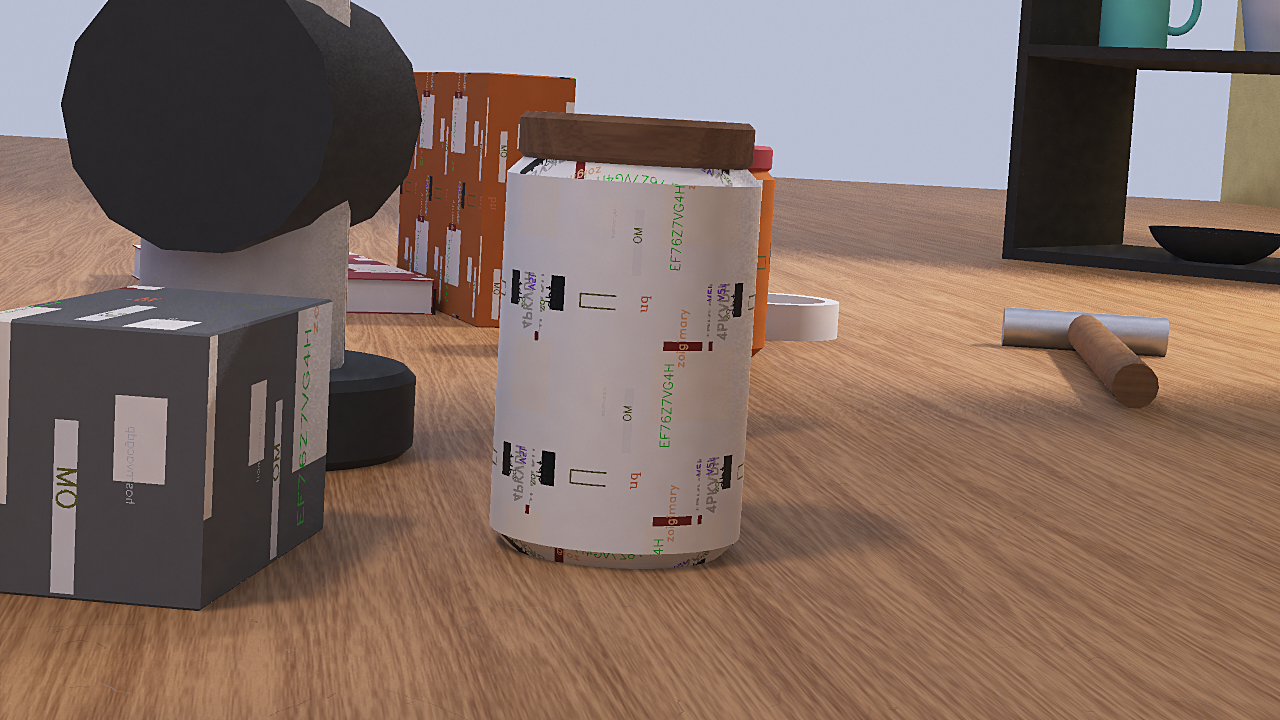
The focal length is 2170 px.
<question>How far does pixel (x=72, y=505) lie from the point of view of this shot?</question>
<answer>~60.3 cm</answer>
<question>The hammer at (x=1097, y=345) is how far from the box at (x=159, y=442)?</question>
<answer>~81.9 cm</answer>
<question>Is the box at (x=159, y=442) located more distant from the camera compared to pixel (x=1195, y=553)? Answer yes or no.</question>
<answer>No</answer>
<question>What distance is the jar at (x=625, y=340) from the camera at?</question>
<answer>~67.7 cm</answer>
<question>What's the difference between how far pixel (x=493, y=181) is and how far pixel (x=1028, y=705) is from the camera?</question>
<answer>~84.9 cm</answer>
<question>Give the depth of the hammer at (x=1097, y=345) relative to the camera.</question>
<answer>~130.7 cm</answer>
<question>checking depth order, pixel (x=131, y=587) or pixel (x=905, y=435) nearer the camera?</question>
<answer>Pixel (x=131, y=587)</answer>
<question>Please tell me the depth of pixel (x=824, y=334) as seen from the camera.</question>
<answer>~145.8 cm</answer>
